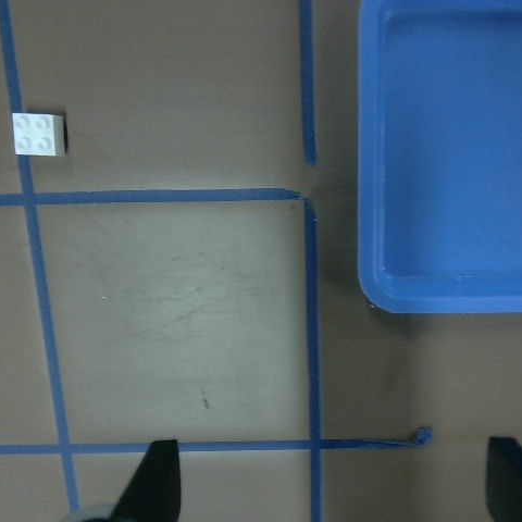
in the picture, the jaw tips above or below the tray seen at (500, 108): below
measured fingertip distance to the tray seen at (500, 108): 0.325 m
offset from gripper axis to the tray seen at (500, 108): 0.146 m to the right, 0.153 m up
